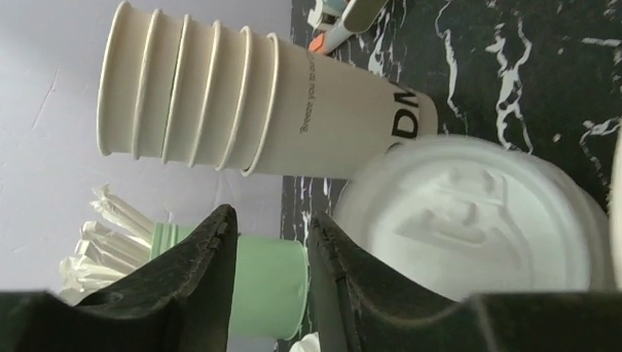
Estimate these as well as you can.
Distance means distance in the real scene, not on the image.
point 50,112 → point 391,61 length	45.1 centimetres
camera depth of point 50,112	55.5 centimetres
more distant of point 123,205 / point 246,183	point 246,183
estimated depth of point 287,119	24.1 centimetres
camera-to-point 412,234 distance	19.0 centimetres
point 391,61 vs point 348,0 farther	point 348,0
